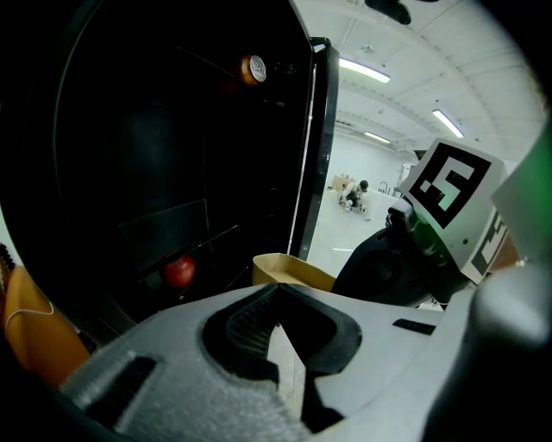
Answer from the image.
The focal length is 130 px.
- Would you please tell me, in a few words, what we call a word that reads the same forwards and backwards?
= It's called a palindrome
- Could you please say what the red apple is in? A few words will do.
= A dark, box-like compartment
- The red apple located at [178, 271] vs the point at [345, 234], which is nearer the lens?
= red apple located at [178, 271]
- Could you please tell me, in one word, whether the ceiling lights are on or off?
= On
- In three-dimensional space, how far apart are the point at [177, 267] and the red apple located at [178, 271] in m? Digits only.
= 0.01
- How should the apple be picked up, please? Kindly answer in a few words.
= Gently, to avoid bruising it
